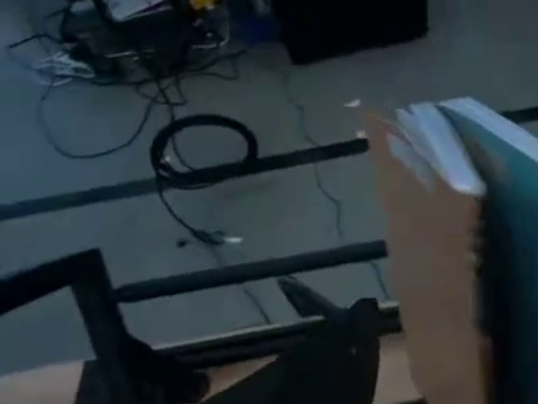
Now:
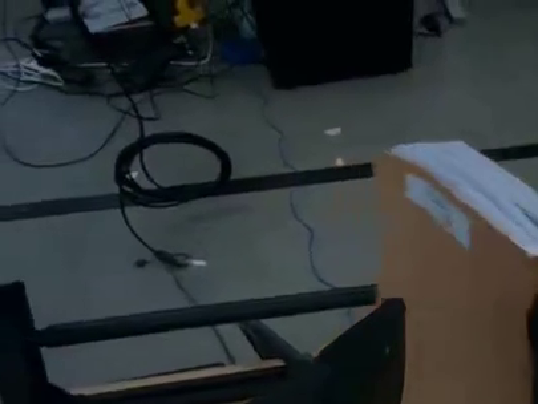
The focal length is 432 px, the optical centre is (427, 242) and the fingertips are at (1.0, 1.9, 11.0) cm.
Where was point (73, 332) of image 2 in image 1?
[145, 292]
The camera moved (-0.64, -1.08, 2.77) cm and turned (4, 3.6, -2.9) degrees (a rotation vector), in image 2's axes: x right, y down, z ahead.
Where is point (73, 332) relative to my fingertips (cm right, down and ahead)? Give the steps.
Same point in image 1: (145, 292)
Lens distortion: small
Without the rotation = (145, 292) rotated by (-4, -3.6, 2.9) degrees = (98, 310)
Disparity in x = 98 - 73 = 25 px
Pixels from centre = 98 - 427 = -329 px
Depth = (focal length * move right - pixels from centre * move ahead) / disparity = (432 * (-0.64) - (-329) * 2.77) / 25 = (-276.48 - (-911.33)) / 25 = 634.85 / 25 = 25.4 cm
Right of the camera ≈ -21.1 cm
Down from the camera ≈ 5.4 cm
Offset = (right, down, depth) - fingertips = (-21.1, 5.4, 25.4) - (1.0, 1.9, 11.0) = (-22.1, 3.5, 14.4) cm
Is that point where the fingertips would close? no
